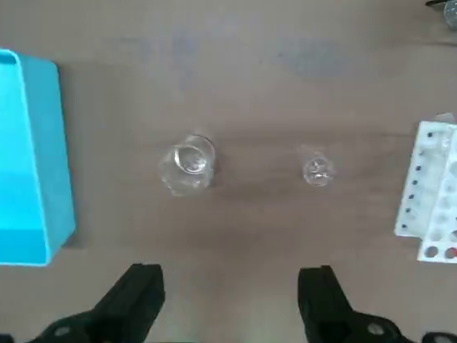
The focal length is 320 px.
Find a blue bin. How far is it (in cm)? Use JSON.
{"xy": [21, 161], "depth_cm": 55.4}
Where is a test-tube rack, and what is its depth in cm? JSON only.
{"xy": [443, 192], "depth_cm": 48.6}
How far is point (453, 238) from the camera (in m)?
0.510
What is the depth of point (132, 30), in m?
0.498
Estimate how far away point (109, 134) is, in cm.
54.4
